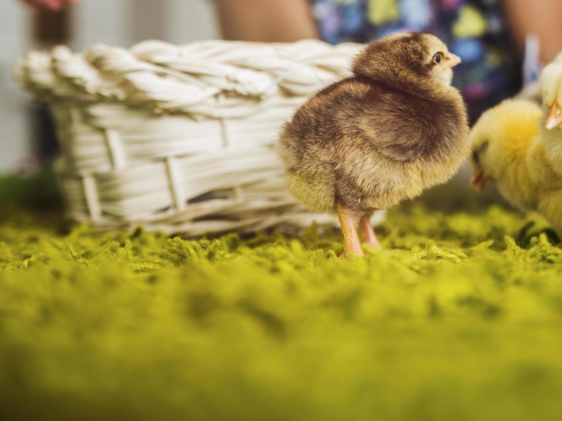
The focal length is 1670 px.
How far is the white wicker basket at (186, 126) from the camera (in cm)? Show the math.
Edge pixels: (15, 72), (349, 72)
True span ~ 14.8 cm
Span in pixels = 349 - 15 = 334 px
Distance from the camera = focal length * true span / span in pixels = 1670 * 14.8 / 334 = 74.0 cm
